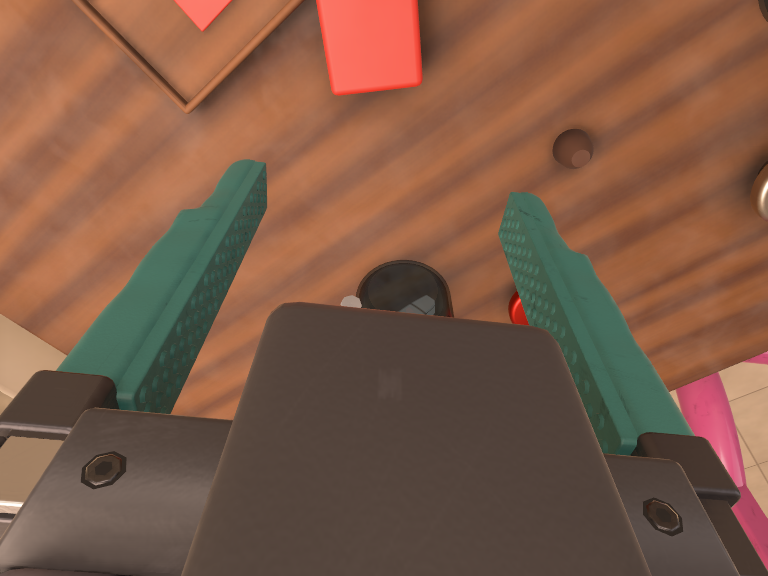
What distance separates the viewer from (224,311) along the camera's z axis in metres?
0.434

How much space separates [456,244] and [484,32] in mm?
152

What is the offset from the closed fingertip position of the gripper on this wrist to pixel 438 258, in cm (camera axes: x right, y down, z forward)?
(4.4, 0.6, 23.2)

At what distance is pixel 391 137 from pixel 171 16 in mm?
152

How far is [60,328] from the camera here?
0.449 meters

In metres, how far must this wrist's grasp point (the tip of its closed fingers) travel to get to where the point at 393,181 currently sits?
0.199

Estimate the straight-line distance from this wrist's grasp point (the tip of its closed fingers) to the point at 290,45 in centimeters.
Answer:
19.6

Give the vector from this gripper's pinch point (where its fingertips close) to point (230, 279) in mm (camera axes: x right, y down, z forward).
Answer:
(-42, 28, -36)

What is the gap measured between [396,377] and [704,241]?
0.427 metres

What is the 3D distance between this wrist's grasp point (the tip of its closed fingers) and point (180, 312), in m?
0.089

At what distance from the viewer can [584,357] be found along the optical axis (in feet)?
0.325

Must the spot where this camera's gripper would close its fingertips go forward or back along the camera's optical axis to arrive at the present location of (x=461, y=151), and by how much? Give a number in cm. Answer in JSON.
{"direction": "forward", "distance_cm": 17.9}

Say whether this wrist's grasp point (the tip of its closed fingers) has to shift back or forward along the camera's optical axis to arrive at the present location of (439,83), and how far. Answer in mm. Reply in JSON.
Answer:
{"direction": "forward", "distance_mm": 152}

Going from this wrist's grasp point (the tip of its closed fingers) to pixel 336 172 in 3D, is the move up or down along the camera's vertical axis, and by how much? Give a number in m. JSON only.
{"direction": "up", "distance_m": 0.054}

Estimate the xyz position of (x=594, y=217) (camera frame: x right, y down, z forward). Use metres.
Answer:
(0.162, -0.054, 0.374)

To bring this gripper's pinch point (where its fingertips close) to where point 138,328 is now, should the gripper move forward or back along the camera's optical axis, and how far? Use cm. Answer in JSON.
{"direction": "back", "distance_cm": 7.7}

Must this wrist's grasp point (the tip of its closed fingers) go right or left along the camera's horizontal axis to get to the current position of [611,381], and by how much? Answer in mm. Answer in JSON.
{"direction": "right", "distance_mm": 43}

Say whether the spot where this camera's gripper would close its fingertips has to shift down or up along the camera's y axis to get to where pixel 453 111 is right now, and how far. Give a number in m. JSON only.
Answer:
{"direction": "up", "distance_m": 0.089}

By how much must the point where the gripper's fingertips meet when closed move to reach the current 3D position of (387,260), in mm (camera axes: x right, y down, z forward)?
(2, 8, 234)

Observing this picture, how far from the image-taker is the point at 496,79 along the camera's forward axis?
12.45 inches
